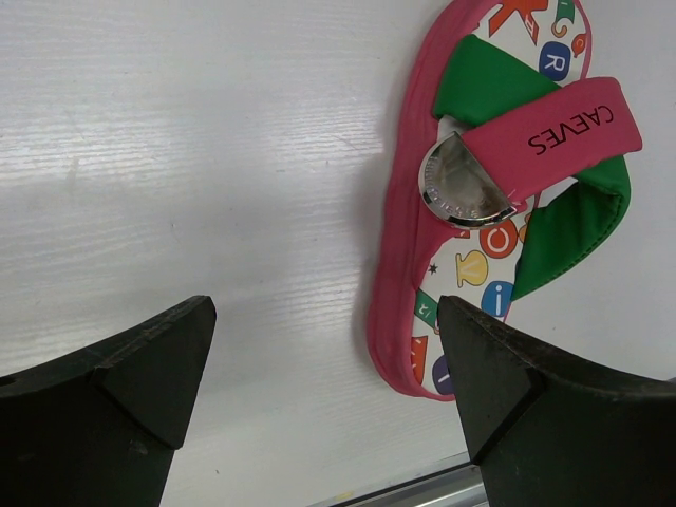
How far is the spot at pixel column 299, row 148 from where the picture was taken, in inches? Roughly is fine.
9 in
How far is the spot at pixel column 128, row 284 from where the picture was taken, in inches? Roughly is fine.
8 in
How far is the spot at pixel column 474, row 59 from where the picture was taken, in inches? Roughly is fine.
8 in
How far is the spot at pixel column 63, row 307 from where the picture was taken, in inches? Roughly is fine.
8 in
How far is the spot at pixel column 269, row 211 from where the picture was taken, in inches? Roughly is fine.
9 in
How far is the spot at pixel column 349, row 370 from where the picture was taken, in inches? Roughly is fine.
10 in
